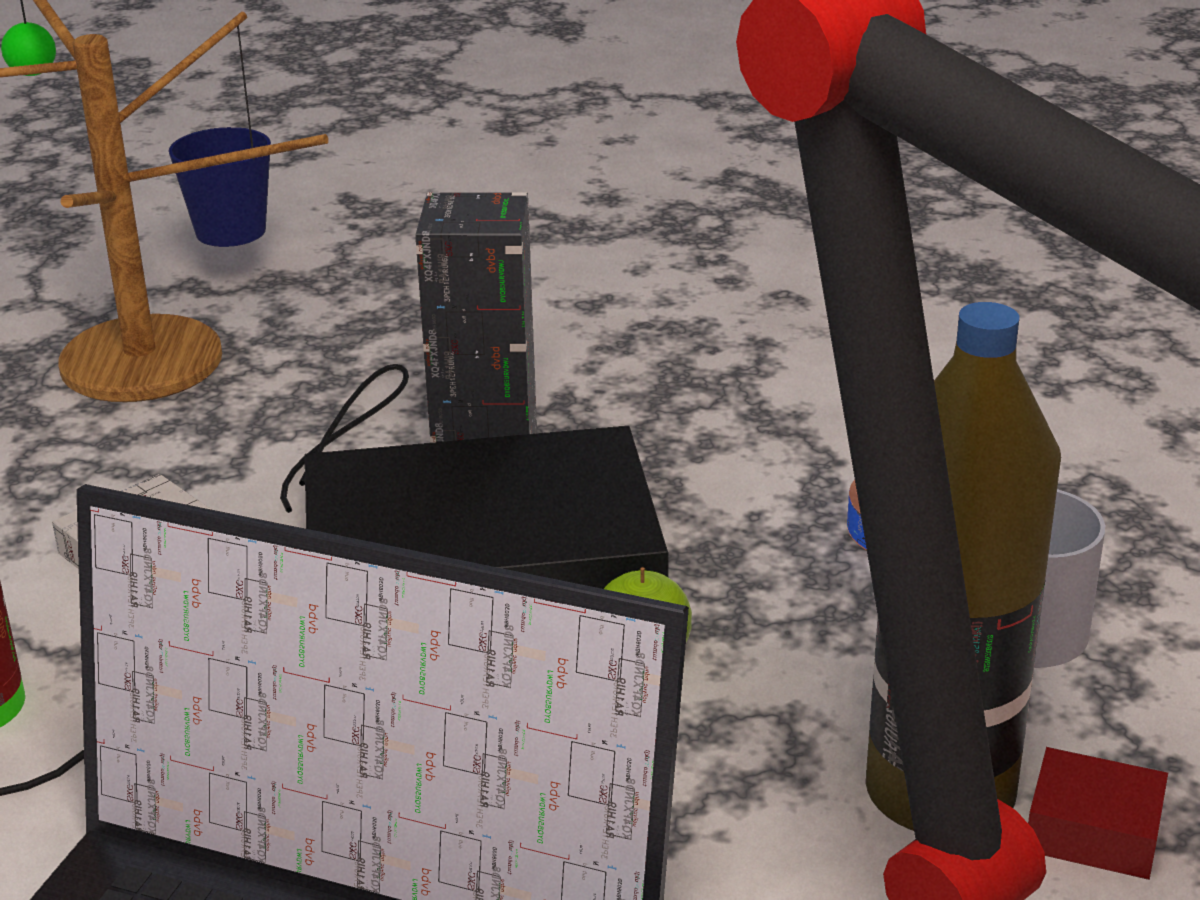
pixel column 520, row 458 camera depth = 4.5 feet
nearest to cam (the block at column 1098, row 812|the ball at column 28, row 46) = the block
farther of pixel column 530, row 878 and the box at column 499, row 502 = the box at column 499, row 502
